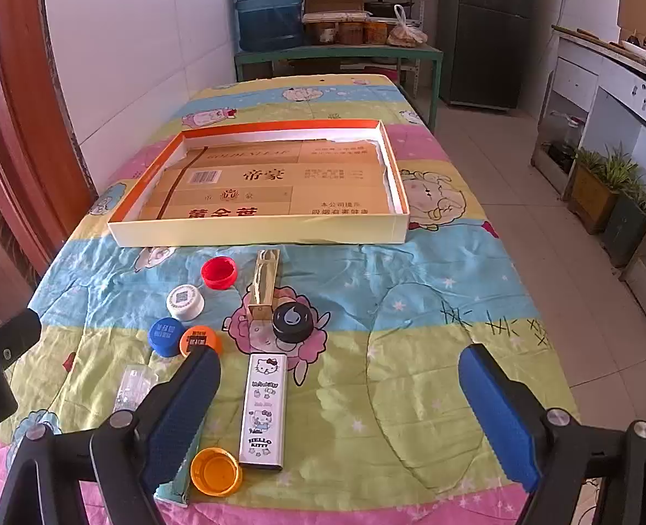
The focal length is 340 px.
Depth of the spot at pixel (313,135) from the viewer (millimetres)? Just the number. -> 457
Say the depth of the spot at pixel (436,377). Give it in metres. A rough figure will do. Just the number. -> 0.21
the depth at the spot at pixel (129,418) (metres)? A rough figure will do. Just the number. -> 0.07
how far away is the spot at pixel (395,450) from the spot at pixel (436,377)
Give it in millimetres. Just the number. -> 58
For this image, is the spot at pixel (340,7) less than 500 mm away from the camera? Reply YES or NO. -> NO
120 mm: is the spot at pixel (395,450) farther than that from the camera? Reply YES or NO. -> YES
